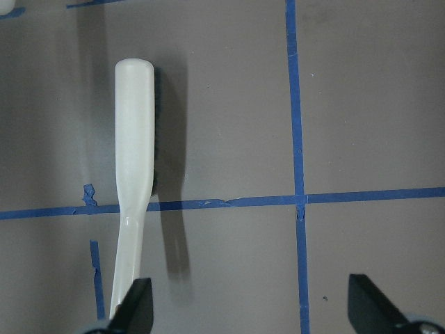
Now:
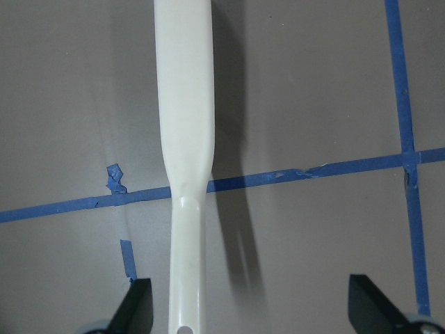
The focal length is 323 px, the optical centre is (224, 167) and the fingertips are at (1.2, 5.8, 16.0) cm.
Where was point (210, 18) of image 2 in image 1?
[152, 87]
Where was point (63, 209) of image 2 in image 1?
[50, 213]
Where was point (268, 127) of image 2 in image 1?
[201, 167]
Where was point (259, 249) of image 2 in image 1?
[190, 254]
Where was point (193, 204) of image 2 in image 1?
[134, 222]
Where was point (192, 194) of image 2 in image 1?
[134, 215]
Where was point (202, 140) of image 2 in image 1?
[144, 179]
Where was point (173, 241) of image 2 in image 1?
[118, 247]
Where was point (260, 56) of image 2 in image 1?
[198, 115]
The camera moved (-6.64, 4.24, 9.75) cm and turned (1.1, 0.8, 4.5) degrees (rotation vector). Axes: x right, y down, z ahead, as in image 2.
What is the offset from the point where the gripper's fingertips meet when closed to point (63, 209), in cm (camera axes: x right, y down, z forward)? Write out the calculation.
In image 1: (50, 213)
Lens distortion: small
With the camera's turn undone = (50, 213) rotated by (-1.1, -0.8, -4.5) degrees = (48, 234)
Shift in y = 234 - 209 = 25 px
Pixels from centre = 234 - 167 = 67 px
Depth = (focal length × move down - pixels from centre × move ahead) / shift = (323 × 4.24 - 67 × 9.75) / 25 = (1369.52 - 653.25) / 25 = 716.27 / 25 = 28.7 cm
Right of the camera = (x - centre x) × depth / focal length = (63 - 224) × 28.7 / 323 = -14.3 cm
Down from the camera = (y - centre y) × depth / focal length = (209 - 167) × 28.7 / 323 = 3.7 cm
Offset = (right, down, depth) - fingertips = (-14.3, 3.7, 28.7) - (1.2, 5.8, 16.0) = (-15.5, -2.1, 12.7) cm
Between the fingers? no
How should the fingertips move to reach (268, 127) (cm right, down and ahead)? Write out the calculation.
In image 1: (201, 167)
Lens distortion: small
With the camera's turn undone = (201, 167) rotated by (-1.1, -0.8, -4.5) degrees = (197, 175)
Shift in x = 197 - 268 = -71 px
Pixels from centre = 197 - 224 = -27 px
Depth = (focal length × move right - pixels from centre × move ahead) / shift = (323 × (-6.64) - (-27) × 9.75) / (-71) = (-2144.72 - (-263.25)) / (-71) = -1881.47 / (-71) = 26.5 cm
Right of the camera = (x - centre x) × depth / focal length = (268 - 224) × 26.5 / 323 = 3.6 cm
Down from the camera = (y - centre y) × depth / focal length = (127 - 167) × 26.5 / 323 = -3.3 cm
Offset = (right, down, depth) - fingertips = (3.6, -3.3, 26.5) - (1.2, 5.8, 16.0) = (2.4, -9.1, 10.5) cm
Between the fingers? no
